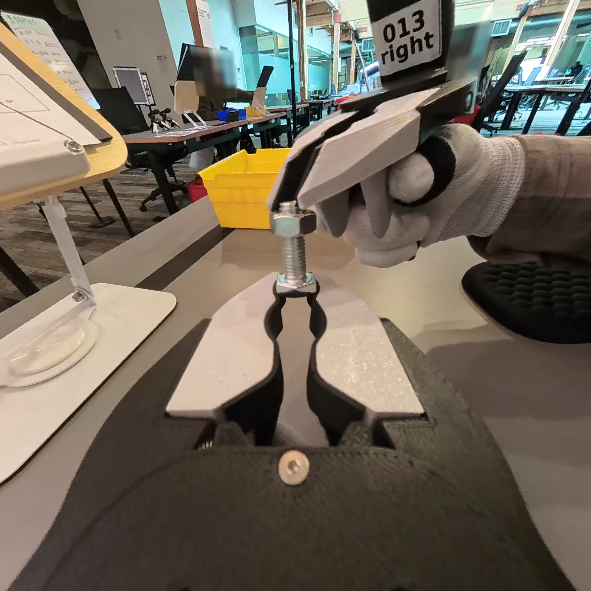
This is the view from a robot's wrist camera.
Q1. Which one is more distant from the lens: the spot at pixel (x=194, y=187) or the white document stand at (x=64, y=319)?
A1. The spot at pixel (x=194, y=187).

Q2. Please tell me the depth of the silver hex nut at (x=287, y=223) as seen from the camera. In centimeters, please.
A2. 8.7 cm.

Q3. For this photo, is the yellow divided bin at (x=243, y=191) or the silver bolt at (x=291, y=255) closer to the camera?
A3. The silver bolt.

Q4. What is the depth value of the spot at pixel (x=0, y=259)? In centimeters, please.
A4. 130.8 cm.

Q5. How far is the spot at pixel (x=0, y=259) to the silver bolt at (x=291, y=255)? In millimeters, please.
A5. 1980 mm.

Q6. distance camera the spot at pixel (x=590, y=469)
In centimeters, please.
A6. 16.1 cm.

